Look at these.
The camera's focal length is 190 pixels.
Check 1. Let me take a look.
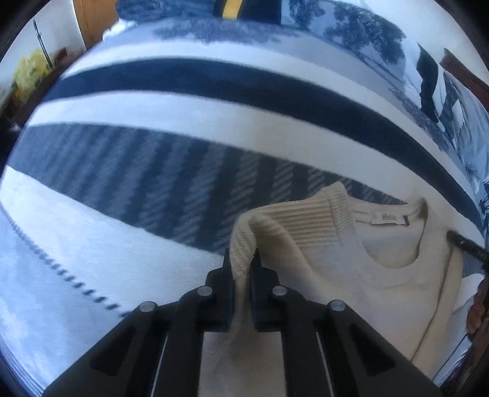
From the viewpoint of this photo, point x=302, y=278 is 11.5 cm away.
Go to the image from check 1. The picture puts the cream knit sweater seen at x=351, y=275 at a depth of 12.5 cm.
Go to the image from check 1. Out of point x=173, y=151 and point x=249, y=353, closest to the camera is point x=249, y=353.
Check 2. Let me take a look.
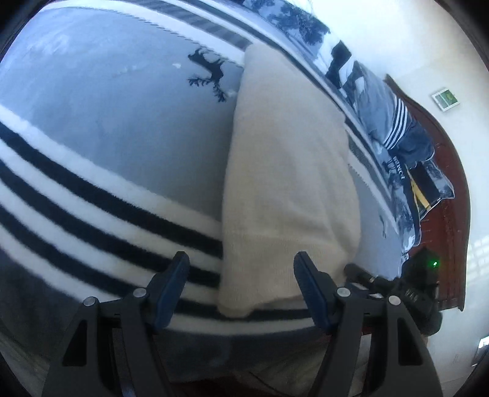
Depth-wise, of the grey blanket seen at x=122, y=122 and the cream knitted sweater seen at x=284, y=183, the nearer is the grey blanket.
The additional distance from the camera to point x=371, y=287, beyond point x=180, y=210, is 3.9 cm.
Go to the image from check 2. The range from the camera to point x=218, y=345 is 11.3 cm.
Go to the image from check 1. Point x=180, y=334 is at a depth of 5.2 cm.
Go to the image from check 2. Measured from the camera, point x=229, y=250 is 12.5 cm away.
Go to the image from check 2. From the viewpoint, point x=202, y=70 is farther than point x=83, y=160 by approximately 9.1 cm.
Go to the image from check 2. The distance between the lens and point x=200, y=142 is 15.5 cm.
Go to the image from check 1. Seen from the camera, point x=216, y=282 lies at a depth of 8.5 cm.
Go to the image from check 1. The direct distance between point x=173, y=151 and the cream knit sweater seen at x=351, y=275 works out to 18.5 cm.
